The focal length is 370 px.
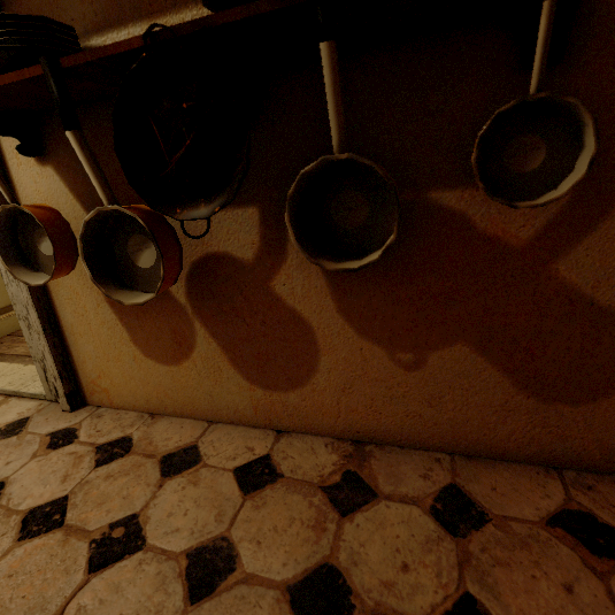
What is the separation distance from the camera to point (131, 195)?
3.79ft

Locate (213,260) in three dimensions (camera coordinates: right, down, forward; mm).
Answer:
(-300, -151, 1154)

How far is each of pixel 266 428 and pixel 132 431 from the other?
520mm

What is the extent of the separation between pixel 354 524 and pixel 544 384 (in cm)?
62

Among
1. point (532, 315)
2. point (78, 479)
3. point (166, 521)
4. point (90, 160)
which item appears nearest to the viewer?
point (90, 160)

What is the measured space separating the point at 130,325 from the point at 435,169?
1.15 m

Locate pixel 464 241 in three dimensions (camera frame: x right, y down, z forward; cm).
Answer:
(39, -17, 93)

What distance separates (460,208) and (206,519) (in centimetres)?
105

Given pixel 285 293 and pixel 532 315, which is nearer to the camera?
pixel 532 315

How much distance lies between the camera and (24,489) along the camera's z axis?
1176 mm

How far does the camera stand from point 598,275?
871 millimetres

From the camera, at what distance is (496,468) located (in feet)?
3.58

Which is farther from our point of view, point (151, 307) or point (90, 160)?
point (151, 307)

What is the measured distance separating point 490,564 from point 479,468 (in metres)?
0.29

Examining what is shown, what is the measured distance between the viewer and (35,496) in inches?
45.1

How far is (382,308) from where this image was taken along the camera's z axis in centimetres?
105

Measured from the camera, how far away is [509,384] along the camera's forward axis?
103 cm

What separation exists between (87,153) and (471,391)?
1.17 m

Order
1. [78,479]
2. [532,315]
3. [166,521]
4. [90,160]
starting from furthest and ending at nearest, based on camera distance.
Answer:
[78,479]
[166,521]
[532,315]
[90,160]

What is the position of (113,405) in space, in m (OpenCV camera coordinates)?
(-0.83, 0.41, 1.56)

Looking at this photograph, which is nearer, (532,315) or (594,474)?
(532,315)

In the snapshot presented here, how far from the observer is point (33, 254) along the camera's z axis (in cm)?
115

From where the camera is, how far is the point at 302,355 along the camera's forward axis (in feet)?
3.90
